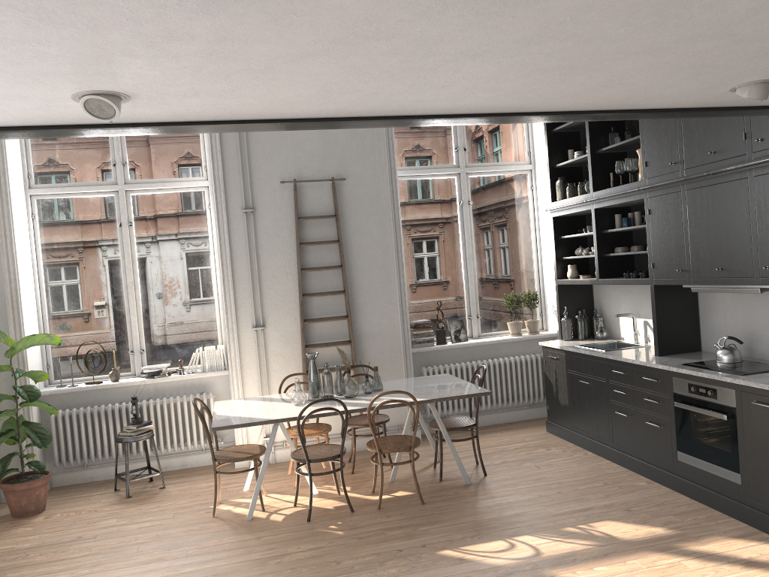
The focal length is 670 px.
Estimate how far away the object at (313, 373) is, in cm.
574.7
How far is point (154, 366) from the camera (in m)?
6.70
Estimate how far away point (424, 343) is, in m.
7.31
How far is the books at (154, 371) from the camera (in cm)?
669.3
